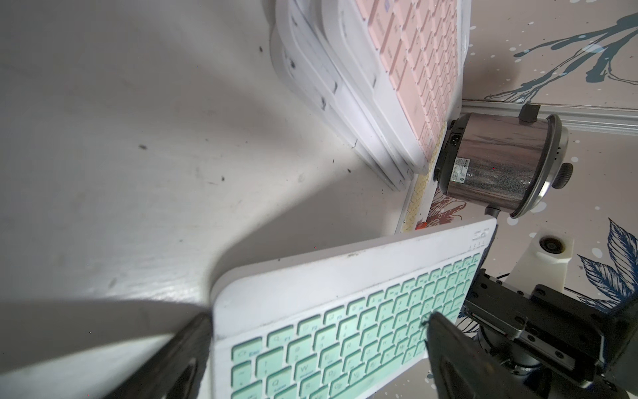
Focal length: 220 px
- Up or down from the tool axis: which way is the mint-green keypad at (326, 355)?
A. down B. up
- A
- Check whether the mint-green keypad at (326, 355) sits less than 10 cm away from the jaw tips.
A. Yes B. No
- A
